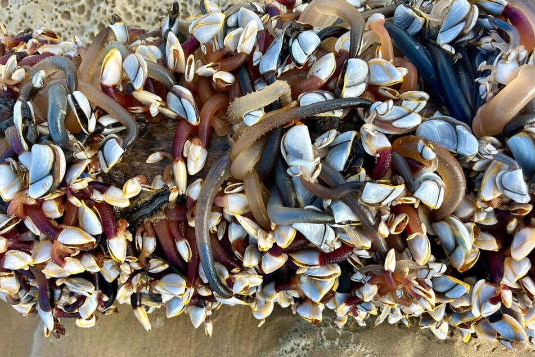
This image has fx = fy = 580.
> Depth reading at the brown barnacle stalk at (443, 170)?
A: 0.82 m
B: 0.56 m
C: 1.20 m
D: 0.39 m
B
> how far is the brown barnacle stalk at (443, 170) from the dark blue barnacle stalk at (449, 84) in real life
A: 0.22 m
B: 0.33 m
C: 0.14 m
D: 0.09 m
D
